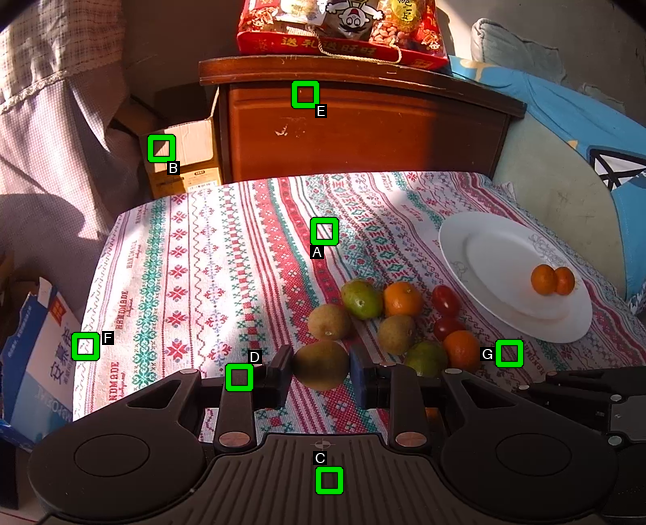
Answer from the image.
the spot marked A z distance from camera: 0.304 m
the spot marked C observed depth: 0.049 m
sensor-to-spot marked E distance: 0.309 m
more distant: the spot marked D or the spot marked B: the spot marked B
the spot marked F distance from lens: 0.181 m
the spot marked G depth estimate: 0.207 m
